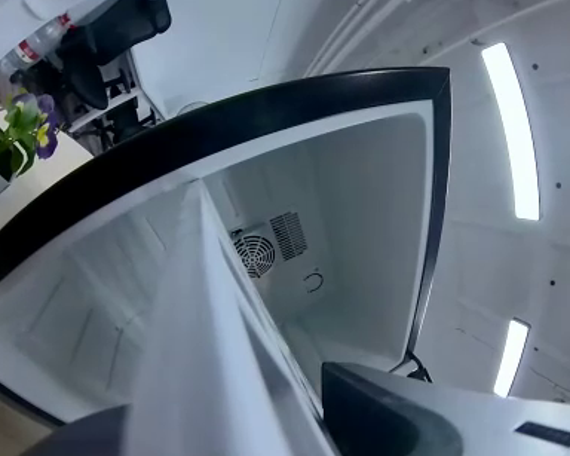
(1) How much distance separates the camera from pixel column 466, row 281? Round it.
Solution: About 2.7 m.
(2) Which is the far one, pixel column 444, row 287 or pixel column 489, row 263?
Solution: Pixel column 444, row 287.
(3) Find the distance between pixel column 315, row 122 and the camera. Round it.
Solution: About 0.1 m.
